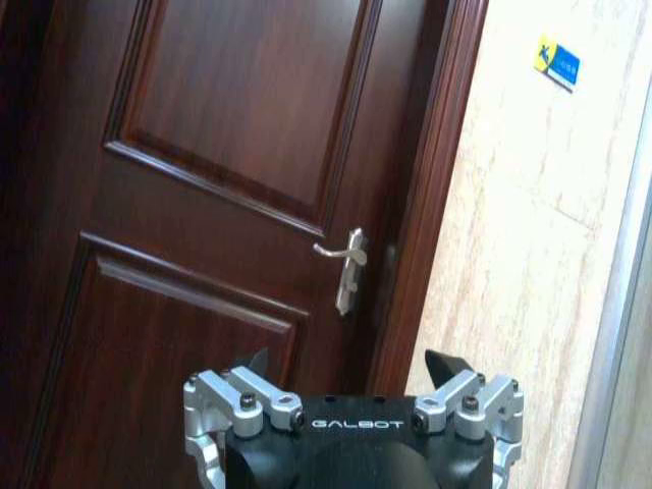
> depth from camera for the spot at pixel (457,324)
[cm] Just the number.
69.2
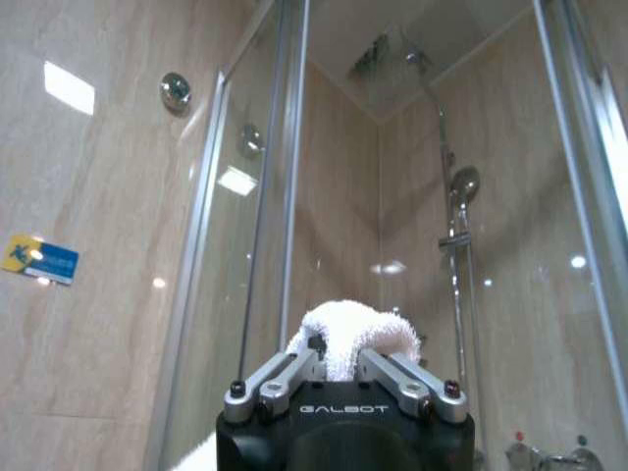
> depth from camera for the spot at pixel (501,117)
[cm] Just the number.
120.1
